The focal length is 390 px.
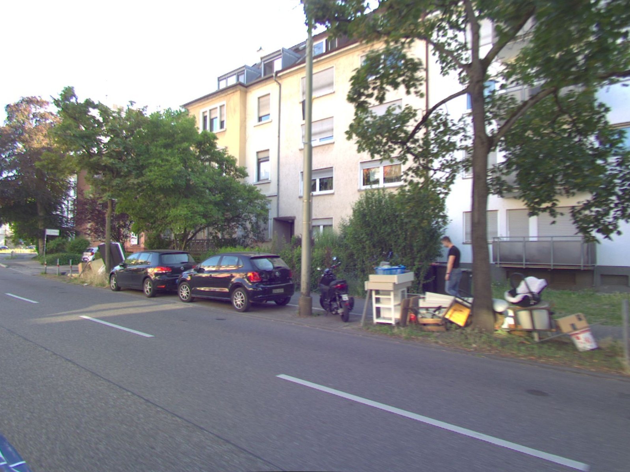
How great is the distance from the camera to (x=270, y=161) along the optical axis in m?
24.6

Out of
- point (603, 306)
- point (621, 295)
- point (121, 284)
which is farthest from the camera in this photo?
point (121, 284)

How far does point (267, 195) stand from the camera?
24.6 metres

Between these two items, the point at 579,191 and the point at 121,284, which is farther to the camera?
the point at 121,284

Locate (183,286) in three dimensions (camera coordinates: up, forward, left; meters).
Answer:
(-1.41, 11.19, 3.80)

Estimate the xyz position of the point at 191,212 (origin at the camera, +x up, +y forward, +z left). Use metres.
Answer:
(0.98, 16.37, 5.23)

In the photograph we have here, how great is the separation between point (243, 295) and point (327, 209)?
1240 centimetres

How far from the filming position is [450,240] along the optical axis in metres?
9.91

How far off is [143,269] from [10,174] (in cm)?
4154

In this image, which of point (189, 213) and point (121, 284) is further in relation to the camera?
point (189, 213)

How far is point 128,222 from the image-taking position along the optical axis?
23.2 metres

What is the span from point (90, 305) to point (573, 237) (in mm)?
16191

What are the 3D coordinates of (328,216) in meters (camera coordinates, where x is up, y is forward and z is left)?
(1.01, 21.67, -0.76)

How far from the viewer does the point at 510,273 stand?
53.1 ft

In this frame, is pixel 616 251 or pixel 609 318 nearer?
pixel 609 318

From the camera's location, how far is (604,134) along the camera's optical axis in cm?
843

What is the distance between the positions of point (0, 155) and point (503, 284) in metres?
46.6

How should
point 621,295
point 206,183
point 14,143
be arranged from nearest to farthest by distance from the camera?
point 621,295 < point 206,183 < point 14,143

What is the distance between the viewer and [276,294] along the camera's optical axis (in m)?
9.66

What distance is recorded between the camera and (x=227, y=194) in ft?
60.2

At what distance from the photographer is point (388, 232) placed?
11.5m

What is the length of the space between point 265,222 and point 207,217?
4298 millimetres

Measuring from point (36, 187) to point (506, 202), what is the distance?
4629 cm
